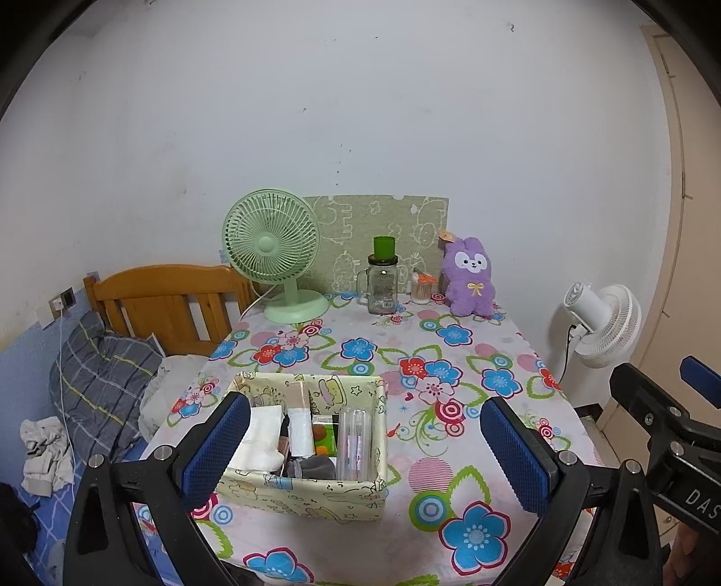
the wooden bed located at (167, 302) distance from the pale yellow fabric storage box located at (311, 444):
85.8 cm.
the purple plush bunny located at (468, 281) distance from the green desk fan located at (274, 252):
46.5 cm.
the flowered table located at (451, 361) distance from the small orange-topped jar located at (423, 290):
26.2 cm.
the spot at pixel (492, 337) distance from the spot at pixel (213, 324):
86.2 cm.
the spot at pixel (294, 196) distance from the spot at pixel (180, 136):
55.4 cm.
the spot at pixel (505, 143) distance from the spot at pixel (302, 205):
59.3 cm.
